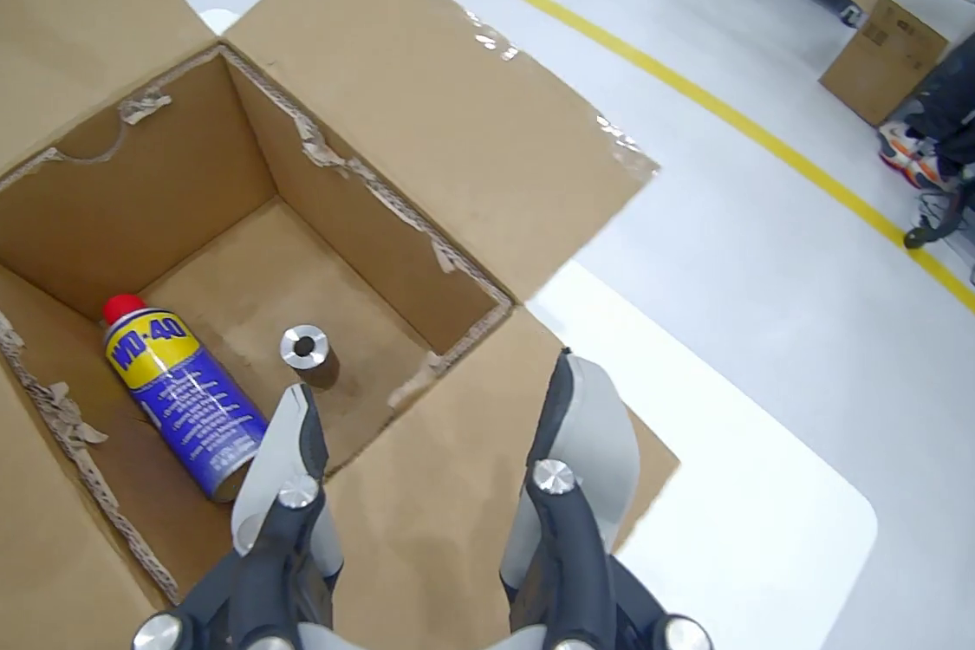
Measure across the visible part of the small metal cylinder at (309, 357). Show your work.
Actual span ≈ 3.7 cm
Edge pixels: (295, 372), (328, 339)
Span in the image = √((328 − 295)² + (372 − 339)²) = 47 px
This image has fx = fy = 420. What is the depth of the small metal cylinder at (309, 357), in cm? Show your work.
Distance = focal length × actual span ÷ span in the image = 420 × 3.7 ÷ 47 = 33.1 cm
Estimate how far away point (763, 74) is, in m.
1.527
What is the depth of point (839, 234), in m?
1.260
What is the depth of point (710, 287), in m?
1.169
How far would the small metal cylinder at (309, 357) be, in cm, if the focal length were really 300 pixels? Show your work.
Distance = focal length × actual span ÷ span in the image = 300 × 3.7 ÷ 47 = 23.6 cm
